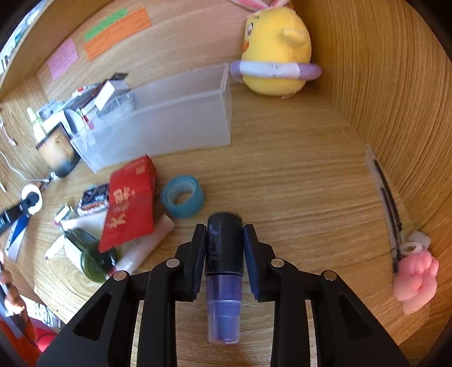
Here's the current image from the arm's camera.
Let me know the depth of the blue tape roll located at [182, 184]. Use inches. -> 6.5 in.
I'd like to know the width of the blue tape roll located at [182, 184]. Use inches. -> 1.4 in.
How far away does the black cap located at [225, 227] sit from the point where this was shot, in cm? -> 11.0 cm.
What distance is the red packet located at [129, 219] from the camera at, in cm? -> 12.7 cm.
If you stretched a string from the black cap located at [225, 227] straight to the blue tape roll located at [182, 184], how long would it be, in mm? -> 75 mm.
